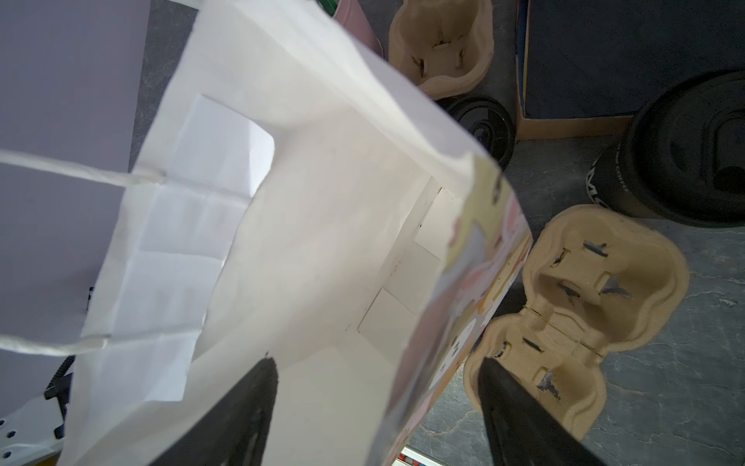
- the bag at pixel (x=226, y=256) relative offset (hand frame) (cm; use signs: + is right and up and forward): -7.5, 1.7, 4.8
